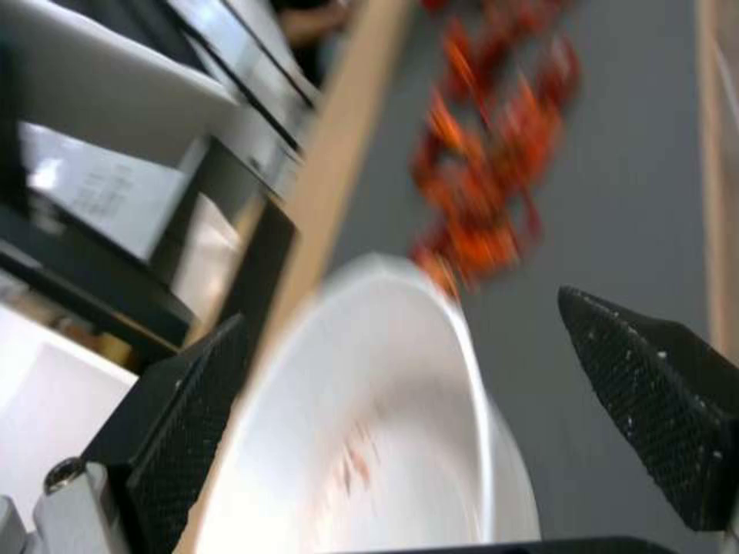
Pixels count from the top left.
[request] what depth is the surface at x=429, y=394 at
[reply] Roughly 275 mm.
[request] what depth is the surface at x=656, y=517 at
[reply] Roughly 183 mm.
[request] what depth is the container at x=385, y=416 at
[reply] Roughly 308 mm.
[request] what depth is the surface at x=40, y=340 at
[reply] Roughly 520 mm.
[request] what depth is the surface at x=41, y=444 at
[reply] Roughly 518 mm.
